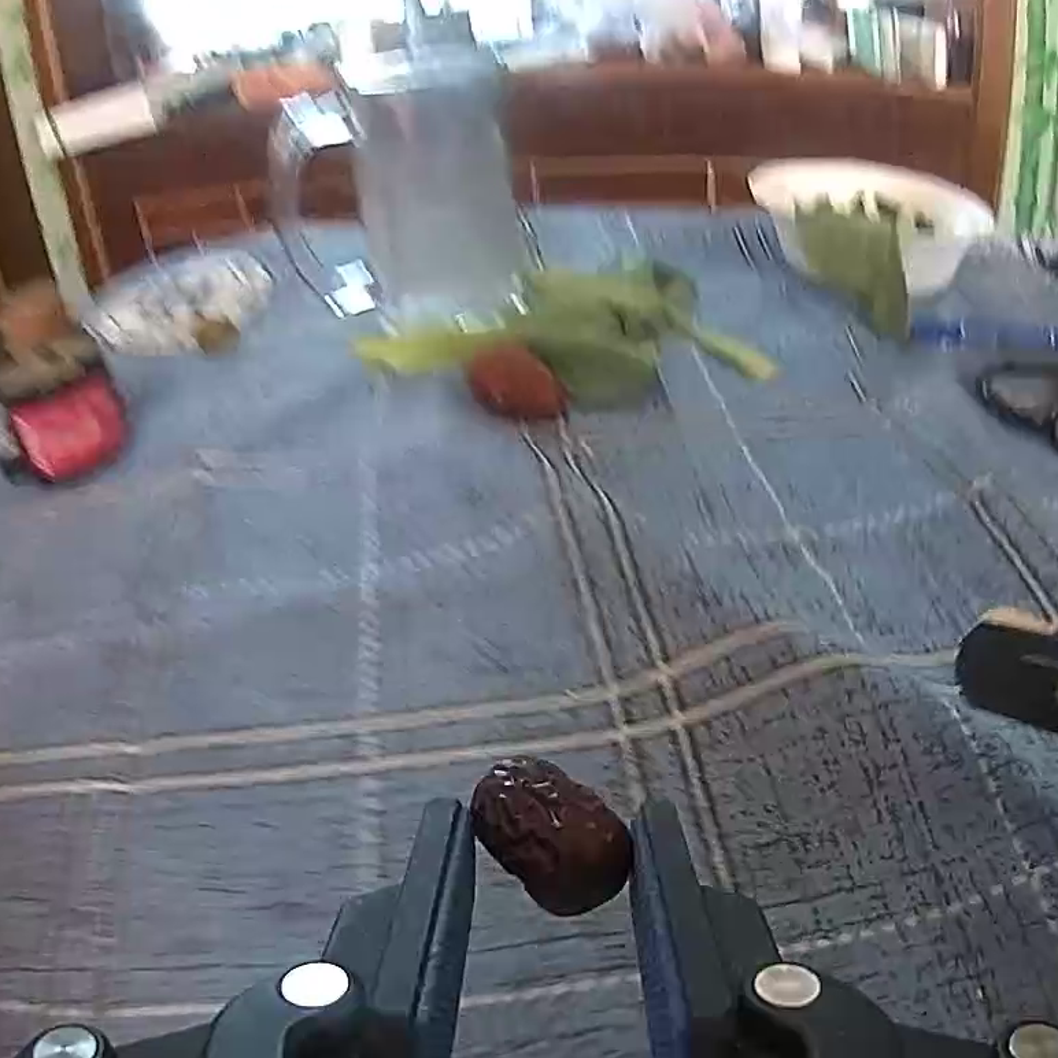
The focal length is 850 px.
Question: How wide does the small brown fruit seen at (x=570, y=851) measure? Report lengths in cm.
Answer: 1.7 centimetres.

